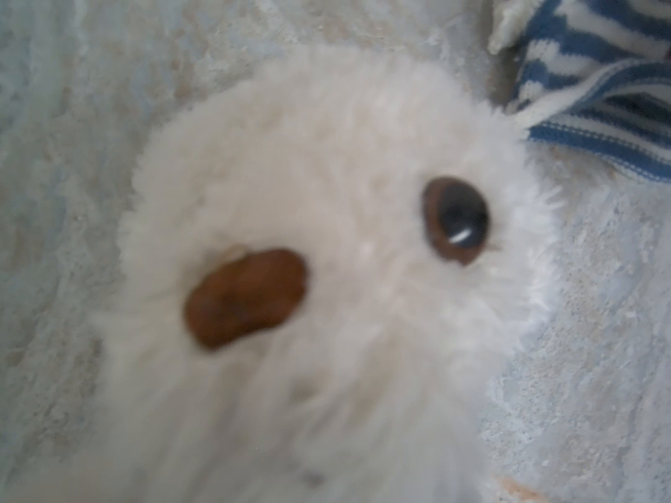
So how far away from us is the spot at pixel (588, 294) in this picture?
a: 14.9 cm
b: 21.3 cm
a
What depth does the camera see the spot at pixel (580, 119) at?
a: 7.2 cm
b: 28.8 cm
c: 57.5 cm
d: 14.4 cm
d
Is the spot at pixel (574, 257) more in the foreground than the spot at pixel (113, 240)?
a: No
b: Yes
a
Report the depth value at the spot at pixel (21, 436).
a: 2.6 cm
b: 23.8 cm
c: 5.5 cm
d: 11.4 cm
d
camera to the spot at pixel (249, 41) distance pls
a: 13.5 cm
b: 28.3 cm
a
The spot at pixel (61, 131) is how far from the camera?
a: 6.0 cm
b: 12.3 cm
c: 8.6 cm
b
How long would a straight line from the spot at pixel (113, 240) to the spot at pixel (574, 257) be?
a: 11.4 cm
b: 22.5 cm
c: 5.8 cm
b
